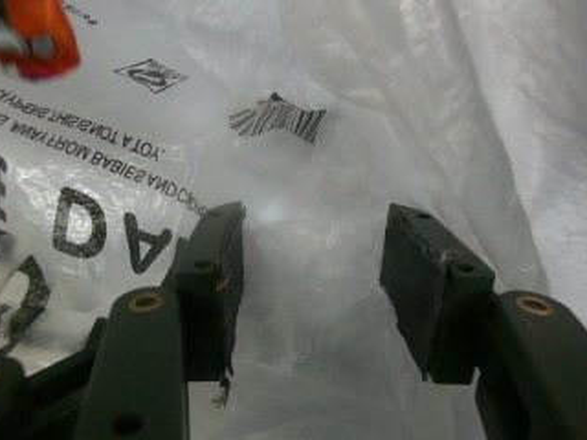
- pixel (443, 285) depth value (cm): 7.5
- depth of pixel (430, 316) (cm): 7.9
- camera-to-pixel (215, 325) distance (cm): 7.5
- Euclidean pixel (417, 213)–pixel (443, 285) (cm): 2.7
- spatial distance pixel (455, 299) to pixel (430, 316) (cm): 0.7
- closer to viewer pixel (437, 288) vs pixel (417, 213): pixel (437, 288)
